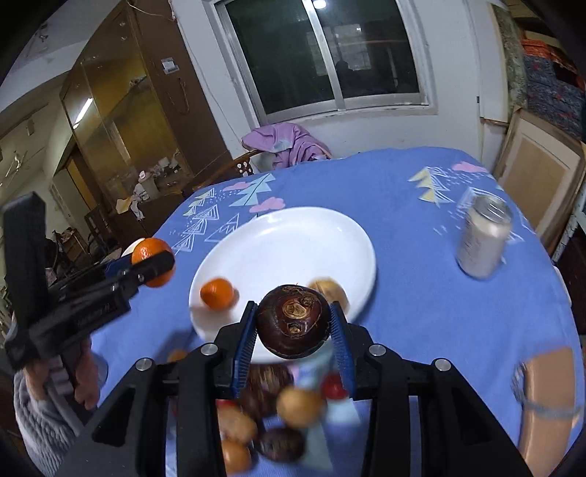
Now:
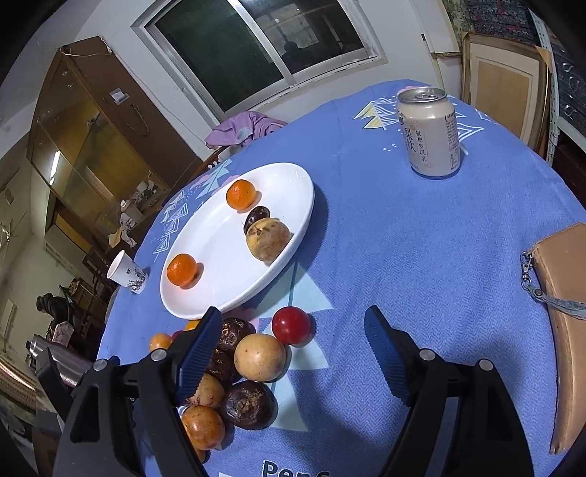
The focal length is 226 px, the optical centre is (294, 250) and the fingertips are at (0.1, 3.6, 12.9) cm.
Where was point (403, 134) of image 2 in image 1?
[458, 225]
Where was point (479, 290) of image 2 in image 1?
[482, 380]
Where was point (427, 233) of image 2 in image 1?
[458, 327]
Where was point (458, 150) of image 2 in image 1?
[500, 260]
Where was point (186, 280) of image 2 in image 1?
[221, 306]
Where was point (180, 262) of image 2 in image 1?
[218, 286]
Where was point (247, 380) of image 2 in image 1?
[284, 427]
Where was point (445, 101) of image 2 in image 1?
[508, 223]
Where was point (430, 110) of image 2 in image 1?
[495, 230]
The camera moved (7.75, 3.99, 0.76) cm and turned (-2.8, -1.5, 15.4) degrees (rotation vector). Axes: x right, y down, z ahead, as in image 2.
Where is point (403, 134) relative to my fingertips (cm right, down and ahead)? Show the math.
In image 1: (458, 225)
Lens distortion: too large to triangulate
Depth: about 19.7 cm
Right of the camera: about 11.6 cm
Down from the camera: about -12.3 cm
Offset = (right, down, depth) - fingertips = (11.6, -12.3, 19.7) - (0.1, 3.6, 12.9) = (11.5, -15.9, 6.8) cm
Between the fingers? no
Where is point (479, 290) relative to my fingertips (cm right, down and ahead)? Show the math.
In image 1: (482, 380)
Lens distortion: too large to triangulate
Depth: about 12.2 cm
Right of the camera: about 13.5 cm
Down from the camera: about 3.0 cm
Offset = (right, down, depth) - fingertips = (13.5, 3.0, 12.2) - (0.1, 3.6, 12.9) = (13.4, -0.6, -0.7) cm
Between the fingers? no
